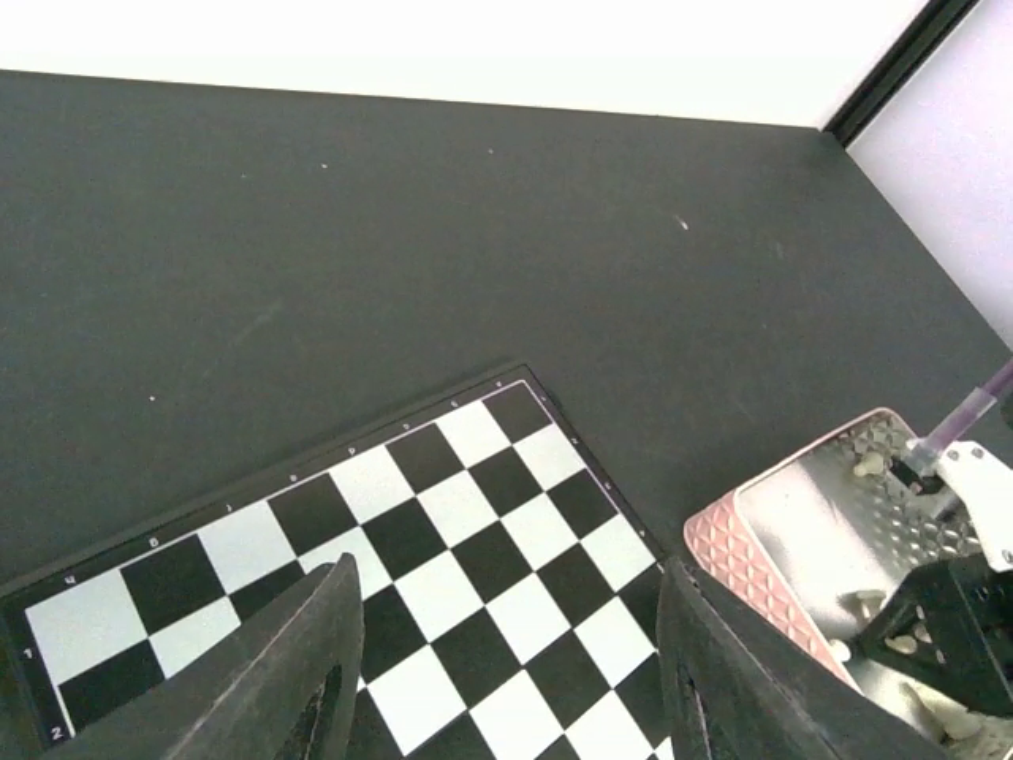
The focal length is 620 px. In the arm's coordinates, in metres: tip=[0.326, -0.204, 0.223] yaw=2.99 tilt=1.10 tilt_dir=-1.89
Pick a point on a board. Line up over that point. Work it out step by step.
Board: at (512, 570)
Going straight down, the gripper lands at: (360, 735)
Error right in the picture: about 0.062 m
Error up in the picture: about 0.074 m
Picture right, in the arm's axes = (cos(yaw), sin(yaw)) = (cos(2.99), sin(2.99)) = (-0.989, 0.151)
Picture up, in the arm's axes = (-sin(yaw), cos(yaw)) = (-0.151, -0.989)
Move = error right * picture right + error up * picture up = 0.062 * (-0.989, 0.151) + 0.074 * (-0.151, -0.989) = (-0.072, -0.064) m
New position = tip + move = (0.326, -0.204) + (-0.072, -0.064) = (0.254, -0.268) m
Length of the move = sqrt((-0.072)^2 + (-0.064)^2) = 0.096 m
Lined up already (within 0.02 m)? 0.096 >= 0.02, so no
